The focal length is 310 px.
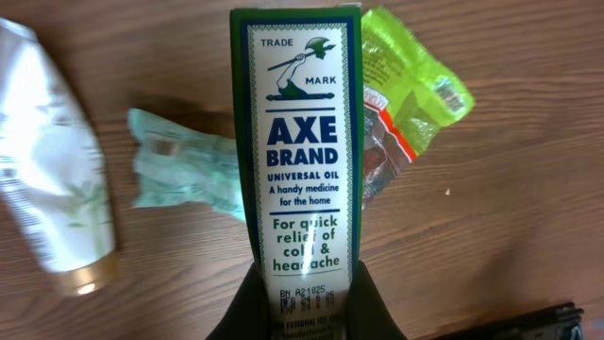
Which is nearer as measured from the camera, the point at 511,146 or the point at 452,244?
the point at 511,146

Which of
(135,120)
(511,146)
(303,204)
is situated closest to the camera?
(303,204)

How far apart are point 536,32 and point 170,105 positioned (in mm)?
373

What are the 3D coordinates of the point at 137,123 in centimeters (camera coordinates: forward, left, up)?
(24.0, 13.1, 3.7)

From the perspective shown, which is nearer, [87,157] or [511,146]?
[87,157]

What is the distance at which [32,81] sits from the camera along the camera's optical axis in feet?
0.619

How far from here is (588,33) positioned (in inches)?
13.06

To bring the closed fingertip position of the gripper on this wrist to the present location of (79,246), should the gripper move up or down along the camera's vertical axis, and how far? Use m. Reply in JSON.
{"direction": "down", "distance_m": 0.026}

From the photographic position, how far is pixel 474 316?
458 millimetres

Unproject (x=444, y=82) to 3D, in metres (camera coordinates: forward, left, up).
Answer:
(0.288, -0.134, 0.083)

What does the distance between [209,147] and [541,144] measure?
1.274ft

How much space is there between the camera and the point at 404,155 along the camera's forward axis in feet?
0.968

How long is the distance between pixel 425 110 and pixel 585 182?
0.301 metres

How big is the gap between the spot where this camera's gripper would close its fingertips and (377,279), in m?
0.323

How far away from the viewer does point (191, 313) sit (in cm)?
34.0

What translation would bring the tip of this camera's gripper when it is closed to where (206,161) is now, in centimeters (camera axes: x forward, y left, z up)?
(14.6, 7.5, 4.1)

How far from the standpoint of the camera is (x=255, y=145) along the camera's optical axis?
64 millimetres

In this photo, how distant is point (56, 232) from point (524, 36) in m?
0.465

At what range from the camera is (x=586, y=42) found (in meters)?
0.335

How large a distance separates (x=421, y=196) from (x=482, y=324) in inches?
10.80

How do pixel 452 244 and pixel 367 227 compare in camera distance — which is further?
pixel 452 244

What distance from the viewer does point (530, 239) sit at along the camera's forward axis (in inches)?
16.86

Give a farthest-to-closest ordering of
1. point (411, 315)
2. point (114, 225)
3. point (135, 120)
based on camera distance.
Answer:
point (411, 315) → point (114, 225) → point (135, 120)

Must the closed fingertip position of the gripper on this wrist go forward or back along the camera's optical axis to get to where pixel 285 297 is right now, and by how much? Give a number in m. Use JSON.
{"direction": "back", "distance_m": 0.031}

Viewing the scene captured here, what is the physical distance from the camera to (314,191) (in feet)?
0.211

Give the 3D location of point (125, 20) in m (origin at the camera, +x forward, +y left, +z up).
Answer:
(0.233, 0.137, 0.116)
